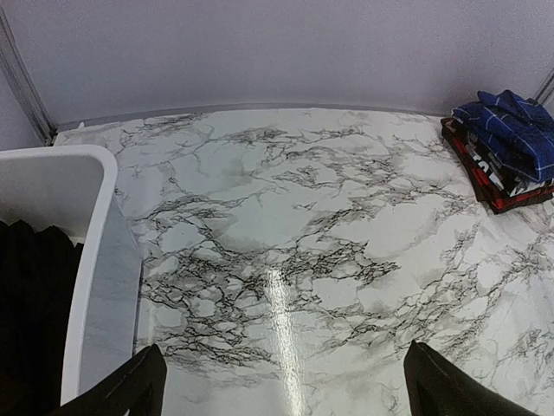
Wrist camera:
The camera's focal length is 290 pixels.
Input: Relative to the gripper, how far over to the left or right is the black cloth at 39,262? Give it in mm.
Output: 289 mm left
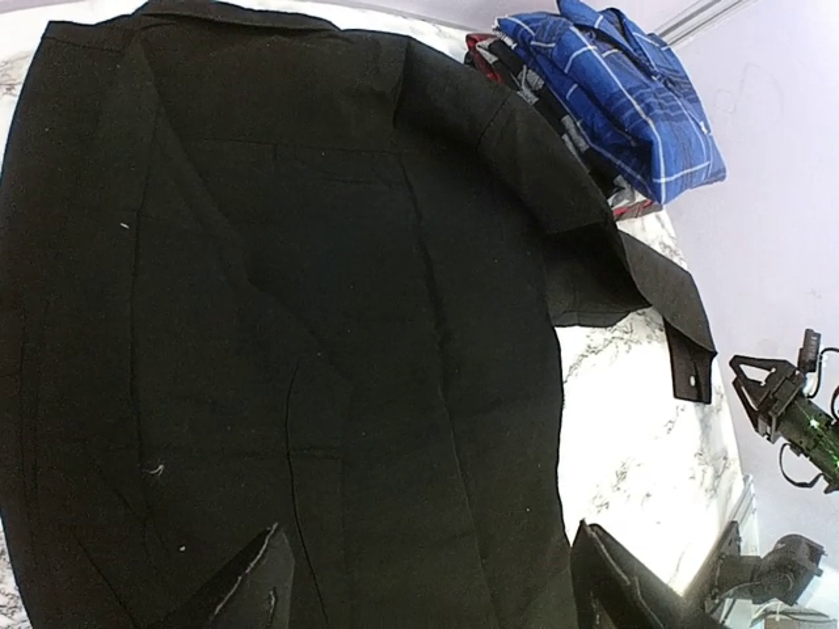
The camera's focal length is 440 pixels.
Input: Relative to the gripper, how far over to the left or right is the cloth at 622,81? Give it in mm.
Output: 147 mm right
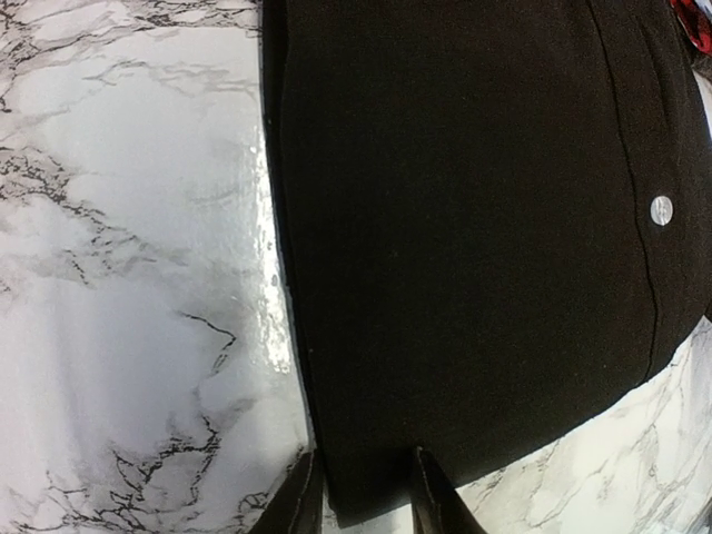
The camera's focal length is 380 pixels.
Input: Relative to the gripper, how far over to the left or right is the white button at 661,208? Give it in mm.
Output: 159 mm right
